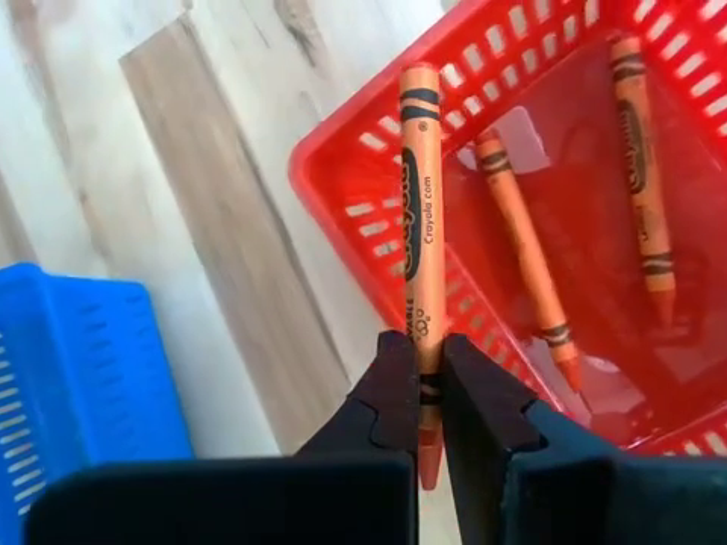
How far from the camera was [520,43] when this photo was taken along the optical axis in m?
0.13

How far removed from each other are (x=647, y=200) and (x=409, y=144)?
88 mm

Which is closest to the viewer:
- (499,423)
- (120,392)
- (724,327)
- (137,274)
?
(499,423)

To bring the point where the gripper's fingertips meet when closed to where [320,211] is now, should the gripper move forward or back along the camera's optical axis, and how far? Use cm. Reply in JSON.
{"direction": "forward", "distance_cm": 2.0}

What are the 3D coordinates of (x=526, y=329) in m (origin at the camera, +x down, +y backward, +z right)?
(0.020, -0.169, 0.057)

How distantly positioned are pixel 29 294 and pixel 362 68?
14.2 centimetres

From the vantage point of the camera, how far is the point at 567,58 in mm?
152

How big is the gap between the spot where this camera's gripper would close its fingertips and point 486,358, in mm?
19

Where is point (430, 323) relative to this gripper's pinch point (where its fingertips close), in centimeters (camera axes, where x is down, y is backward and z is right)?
(-0.8, 1.0, -0.3)

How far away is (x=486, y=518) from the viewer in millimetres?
67

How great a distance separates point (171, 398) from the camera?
22.3 centimetres

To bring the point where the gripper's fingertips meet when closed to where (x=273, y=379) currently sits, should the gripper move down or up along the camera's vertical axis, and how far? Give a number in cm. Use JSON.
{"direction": "down", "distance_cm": 2.7}

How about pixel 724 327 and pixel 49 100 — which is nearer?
pixel 724 327

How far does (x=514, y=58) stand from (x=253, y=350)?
14.9 cm

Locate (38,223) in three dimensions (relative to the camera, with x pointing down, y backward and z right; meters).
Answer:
(-0.024, -0.243, -0.156)

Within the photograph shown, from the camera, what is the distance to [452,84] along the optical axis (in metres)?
0.14

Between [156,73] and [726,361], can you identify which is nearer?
[726,361]

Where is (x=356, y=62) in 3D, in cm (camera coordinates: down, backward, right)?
(-7.7, -17.9, -0.2)

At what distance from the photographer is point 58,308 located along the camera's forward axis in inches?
6.88

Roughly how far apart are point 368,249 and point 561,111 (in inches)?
3.19

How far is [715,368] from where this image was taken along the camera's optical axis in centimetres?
15.0

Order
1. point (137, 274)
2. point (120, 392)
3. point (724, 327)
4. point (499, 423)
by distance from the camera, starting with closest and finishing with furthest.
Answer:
point (499, 423) → point (724, 327) → point (120, 392) → point (137, 274)

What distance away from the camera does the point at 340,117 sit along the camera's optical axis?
12.5 centimetres

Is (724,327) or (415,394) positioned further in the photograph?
(724,327)

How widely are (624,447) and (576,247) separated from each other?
0.233 feet

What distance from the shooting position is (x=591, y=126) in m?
0.15

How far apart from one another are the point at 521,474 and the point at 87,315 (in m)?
0.18
